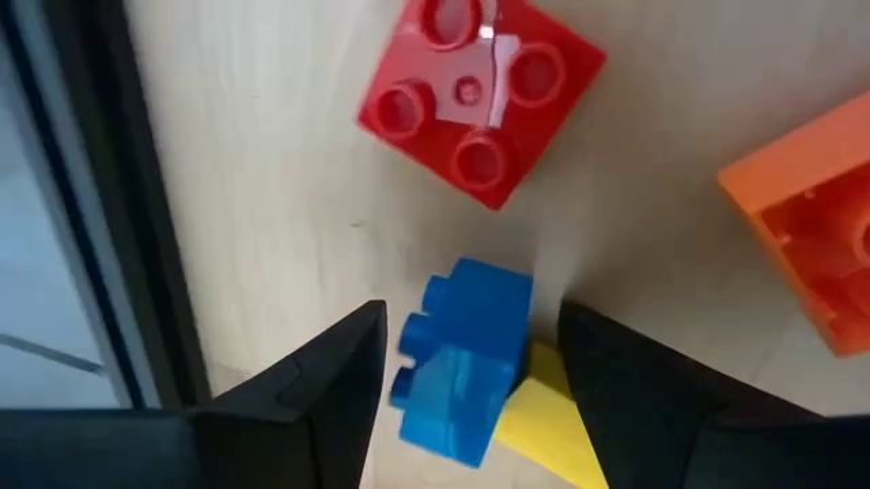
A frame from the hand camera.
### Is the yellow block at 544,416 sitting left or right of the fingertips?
right

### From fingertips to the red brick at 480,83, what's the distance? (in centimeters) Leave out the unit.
5.9

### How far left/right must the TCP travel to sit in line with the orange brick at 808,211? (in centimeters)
4.4 to the right

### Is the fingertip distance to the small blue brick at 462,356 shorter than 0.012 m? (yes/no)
No.

